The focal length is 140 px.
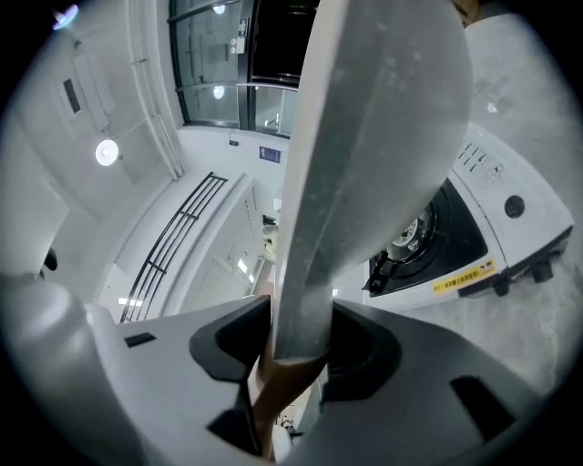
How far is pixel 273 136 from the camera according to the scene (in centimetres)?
240.3

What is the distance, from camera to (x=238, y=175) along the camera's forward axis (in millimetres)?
3158

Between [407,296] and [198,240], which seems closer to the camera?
[407,296]

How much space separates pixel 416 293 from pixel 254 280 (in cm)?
553.2

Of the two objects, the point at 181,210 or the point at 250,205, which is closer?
the point at 181,210

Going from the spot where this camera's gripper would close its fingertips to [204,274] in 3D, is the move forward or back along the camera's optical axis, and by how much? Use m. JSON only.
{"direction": "forward", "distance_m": 2.395}

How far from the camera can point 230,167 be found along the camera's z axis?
302.8cm

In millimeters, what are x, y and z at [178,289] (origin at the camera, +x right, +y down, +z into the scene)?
(-2093, 1034, 1934)

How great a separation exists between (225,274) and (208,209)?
70.94 inches

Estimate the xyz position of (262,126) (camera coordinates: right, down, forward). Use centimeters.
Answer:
(-66.1, -219.3, 241.5)

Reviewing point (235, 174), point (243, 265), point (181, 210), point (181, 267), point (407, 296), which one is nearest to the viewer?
point (407, 296)

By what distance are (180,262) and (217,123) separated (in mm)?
3095

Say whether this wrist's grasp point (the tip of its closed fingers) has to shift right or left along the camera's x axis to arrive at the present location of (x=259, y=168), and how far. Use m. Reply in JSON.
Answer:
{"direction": "left", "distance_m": 0.794}

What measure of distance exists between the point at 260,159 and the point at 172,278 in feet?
9.489

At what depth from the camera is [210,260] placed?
2610mm

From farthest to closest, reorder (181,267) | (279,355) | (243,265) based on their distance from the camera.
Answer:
(243,265)
(181,267)
(279,355)

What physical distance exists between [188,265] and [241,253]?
75.29 inches

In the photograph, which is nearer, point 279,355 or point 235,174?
point 279,355

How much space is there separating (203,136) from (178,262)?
2.797 m

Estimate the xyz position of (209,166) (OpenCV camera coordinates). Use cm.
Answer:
(-226.2, -175.7, 309.7)

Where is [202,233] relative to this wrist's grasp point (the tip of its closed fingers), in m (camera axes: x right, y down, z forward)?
(-1.833, -0.033, 2.356)

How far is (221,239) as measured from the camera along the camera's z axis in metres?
2.814

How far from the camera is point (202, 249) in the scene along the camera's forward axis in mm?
2327

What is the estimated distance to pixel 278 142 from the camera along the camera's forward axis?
7.644 ft

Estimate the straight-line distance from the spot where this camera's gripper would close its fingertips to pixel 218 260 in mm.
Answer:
3401

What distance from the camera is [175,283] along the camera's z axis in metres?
1.963

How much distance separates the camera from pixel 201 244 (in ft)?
7.768
